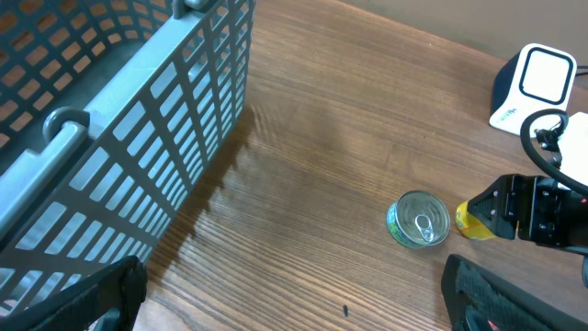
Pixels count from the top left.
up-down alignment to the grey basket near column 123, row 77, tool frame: 46 millimeters up
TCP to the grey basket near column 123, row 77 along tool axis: 84 millimeters
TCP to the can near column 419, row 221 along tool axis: 249 millimeters
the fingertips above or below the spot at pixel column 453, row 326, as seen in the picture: above
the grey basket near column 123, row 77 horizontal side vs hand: left
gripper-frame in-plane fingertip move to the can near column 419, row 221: 165 millimeters to the right, then 165 millimeters down
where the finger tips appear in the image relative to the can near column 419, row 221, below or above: below
